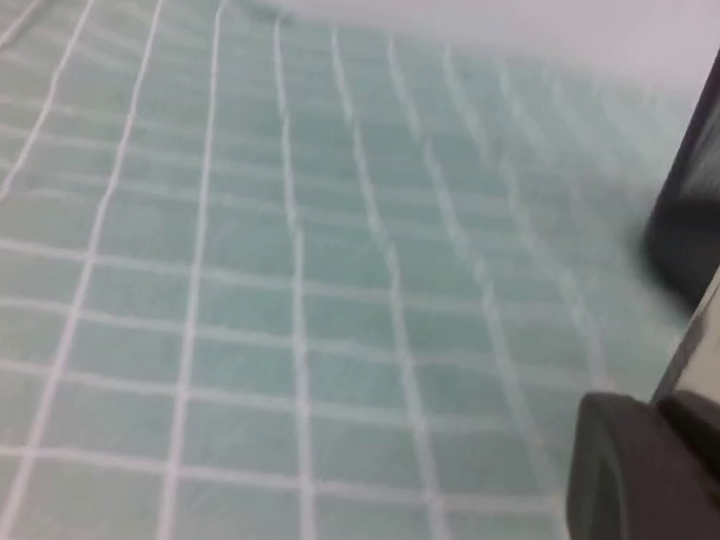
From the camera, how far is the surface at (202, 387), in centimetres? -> 32.8 cm
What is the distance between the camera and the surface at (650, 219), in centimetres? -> 51.6 cm
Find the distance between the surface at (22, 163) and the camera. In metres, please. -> 0.424 m
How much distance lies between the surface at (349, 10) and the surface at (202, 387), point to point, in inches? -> 19.9 in
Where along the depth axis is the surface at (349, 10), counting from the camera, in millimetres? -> 752 mm
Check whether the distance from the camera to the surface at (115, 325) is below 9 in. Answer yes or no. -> No
